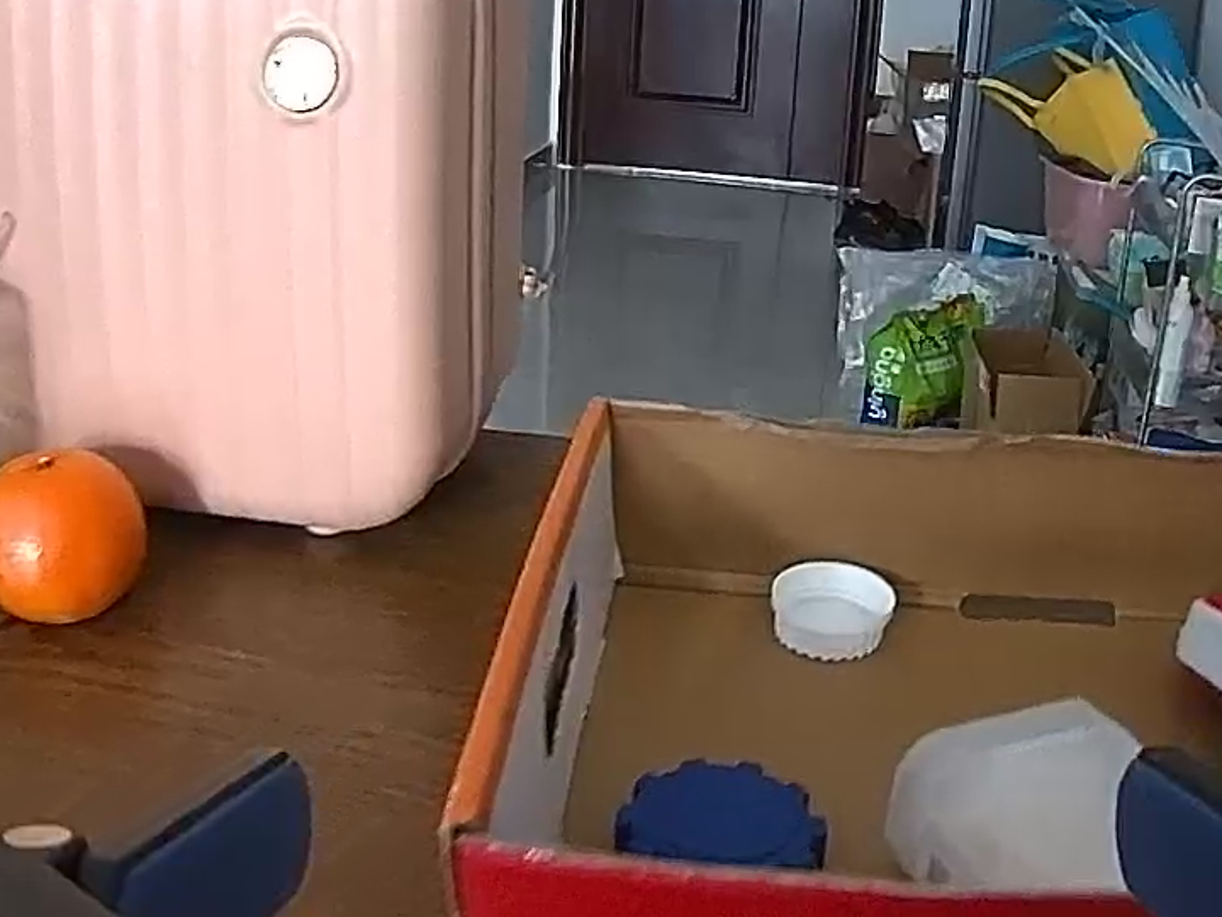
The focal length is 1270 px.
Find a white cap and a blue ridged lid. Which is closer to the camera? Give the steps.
White cap: pixel (832, 607), depth: about 41.8 cm
Blue ridged lid: pixel (725, 814), depth: about 31.1 cm
Compare the depths: 31.1 < 41.8
Closer to the camera: blue ridged lid
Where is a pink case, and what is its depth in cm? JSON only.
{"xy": [146, 199], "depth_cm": 40.1}
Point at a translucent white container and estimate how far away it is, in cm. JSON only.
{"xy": [1002, 788], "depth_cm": 28.8}
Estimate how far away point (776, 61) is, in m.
4.520
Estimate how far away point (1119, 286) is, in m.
2.206
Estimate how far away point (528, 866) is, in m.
0.217
